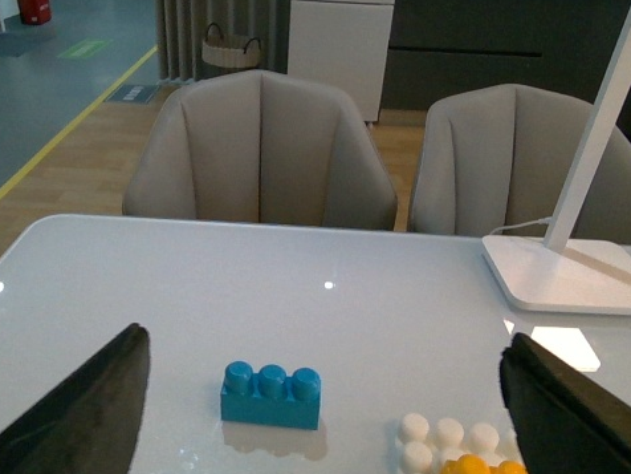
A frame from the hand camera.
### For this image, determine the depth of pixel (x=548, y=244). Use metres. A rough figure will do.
about 0.82 metres

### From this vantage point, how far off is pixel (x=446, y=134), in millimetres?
about 944 millimetres

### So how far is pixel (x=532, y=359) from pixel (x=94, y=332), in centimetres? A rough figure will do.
about 62 centimetres

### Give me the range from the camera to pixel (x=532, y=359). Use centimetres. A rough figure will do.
about 9 centimetres

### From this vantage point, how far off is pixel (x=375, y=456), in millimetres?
about 502 millimetres

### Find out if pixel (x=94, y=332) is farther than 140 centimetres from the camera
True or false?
false

